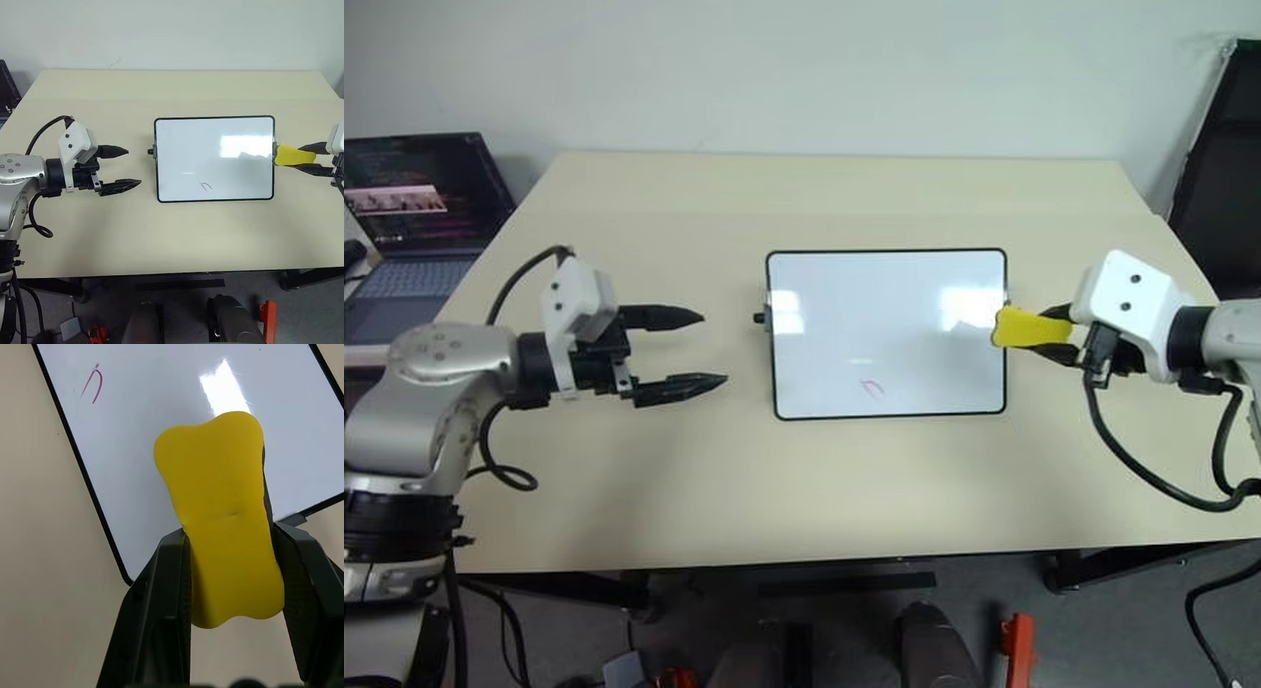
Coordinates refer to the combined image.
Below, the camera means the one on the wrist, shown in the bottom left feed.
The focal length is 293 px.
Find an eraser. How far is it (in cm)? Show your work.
Position in the image: (222, 525)
Endpoints: (204, 424), (238, 615)
Size in pixels = sqrt((238 - 204)**2 + (615 - 424)**2) = 194 px
True size ~ 5.8 cm
Depth = focal length * true size / size in pixels = 293 * 5.8 / 194 = 8.8 cm
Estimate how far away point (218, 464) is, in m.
0.089
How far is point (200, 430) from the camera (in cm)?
9.1
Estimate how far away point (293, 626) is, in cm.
7.7
